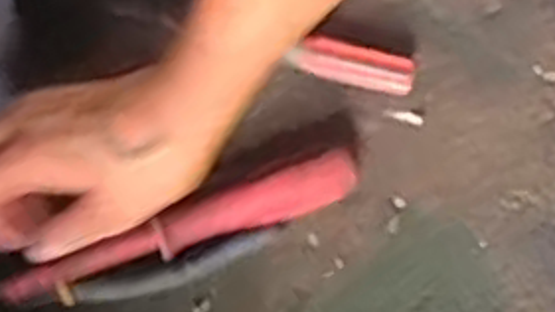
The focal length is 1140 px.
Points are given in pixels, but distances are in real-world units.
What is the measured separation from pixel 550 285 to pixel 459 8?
0.579 feet

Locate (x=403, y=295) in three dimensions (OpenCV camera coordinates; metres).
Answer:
(0.070, 0.077, 0.628)

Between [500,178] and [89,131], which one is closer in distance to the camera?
[89,131]

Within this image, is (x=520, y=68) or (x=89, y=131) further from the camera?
(x=520, y=68)

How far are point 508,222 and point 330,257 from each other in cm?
10.3

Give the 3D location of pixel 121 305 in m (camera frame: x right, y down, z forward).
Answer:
(-0.084, 0.080, 0.620)

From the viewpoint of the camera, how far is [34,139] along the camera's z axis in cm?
53.2

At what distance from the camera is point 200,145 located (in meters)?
0.524

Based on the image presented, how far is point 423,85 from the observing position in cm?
66.6

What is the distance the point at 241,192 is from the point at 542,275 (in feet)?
0.567

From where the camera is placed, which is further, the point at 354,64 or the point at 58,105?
the point at 354,64

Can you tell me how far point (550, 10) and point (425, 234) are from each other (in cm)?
16.2

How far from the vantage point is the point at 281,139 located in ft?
2.159

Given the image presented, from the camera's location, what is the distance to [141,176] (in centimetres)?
52.8

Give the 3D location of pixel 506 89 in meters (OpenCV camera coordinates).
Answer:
(0.136, -0.039, 0.668)

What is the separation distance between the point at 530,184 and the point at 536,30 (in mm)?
99

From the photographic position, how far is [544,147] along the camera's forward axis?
2.150 feet

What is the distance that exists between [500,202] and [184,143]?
211 mm

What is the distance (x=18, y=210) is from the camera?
563 mm

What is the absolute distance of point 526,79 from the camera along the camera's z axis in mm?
670

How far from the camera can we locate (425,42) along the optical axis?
676 millimetres
